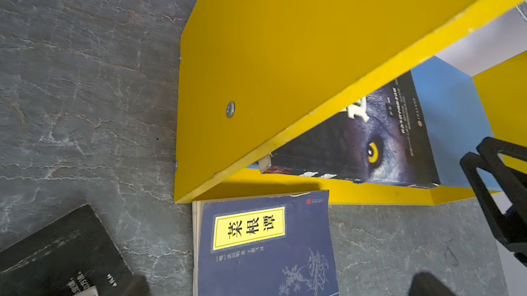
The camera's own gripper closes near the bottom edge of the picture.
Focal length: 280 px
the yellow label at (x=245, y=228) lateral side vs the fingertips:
Left.
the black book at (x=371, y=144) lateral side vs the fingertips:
Right.
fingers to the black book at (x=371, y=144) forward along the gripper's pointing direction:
15 centimetres.
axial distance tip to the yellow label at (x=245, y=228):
16 centimetres.
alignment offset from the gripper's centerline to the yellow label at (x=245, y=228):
Left: 3 centimetres and down: 12 centimetres.
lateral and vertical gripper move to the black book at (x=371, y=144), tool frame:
Right: 9 centimetres and down: 3 centimetres.
